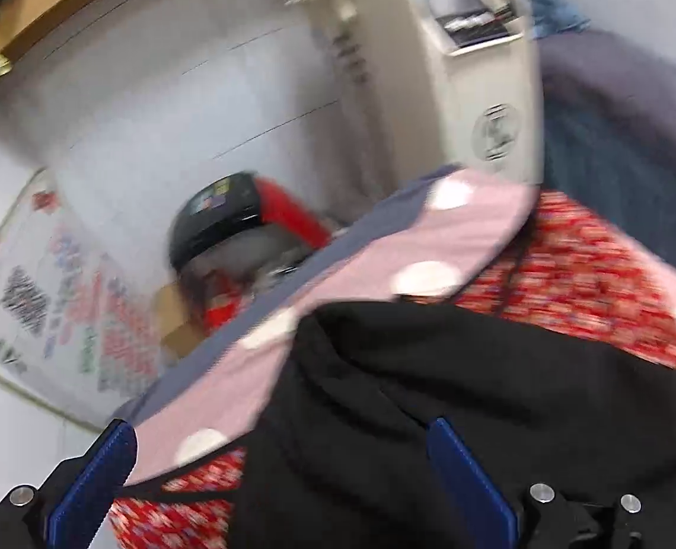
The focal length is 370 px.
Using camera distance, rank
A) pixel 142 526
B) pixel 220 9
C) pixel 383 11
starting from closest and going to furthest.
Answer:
1. pixel 142 526
2. pixel 383 11
3. pixel 220 9

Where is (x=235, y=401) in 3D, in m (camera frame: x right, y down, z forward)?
(-0.099, 0.124, 0.331)

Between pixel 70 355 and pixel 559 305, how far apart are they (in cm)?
89.9

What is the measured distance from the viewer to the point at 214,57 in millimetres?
931

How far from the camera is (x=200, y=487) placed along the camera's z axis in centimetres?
22.9

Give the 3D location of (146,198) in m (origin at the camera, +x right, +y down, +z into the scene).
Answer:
(-0.649, -0.278, 1.119)

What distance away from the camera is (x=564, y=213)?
0.981 ft

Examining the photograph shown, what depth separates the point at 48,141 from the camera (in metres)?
0.82

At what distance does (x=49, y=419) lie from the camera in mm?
495

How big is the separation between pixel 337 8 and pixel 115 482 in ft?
2.88

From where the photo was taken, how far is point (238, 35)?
2.999 feet

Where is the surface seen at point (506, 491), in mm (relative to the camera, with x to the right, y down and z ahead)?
(43, 50, 70)

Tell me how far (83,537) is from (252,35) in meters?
1.21

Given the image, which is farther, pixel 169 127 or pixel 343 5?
pixel 169 127

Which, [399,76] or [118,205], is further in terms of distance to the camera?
[118,205]

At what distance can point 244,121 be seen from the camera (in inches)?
43.91

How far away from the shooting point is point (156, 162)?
1063 millimetres

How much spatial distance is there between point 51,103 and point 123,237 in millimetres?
565

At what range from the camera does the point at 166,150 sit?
1056 millimetres

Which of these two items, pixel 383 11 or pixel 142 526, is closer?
pixel 142 526

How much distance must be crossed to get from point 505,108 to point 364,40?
0.39 meters

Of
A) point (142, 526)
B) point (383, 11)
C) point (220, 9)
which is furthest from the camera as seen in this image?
point (220, 9)

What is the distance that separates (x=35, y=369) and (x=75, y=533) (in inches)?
27.94
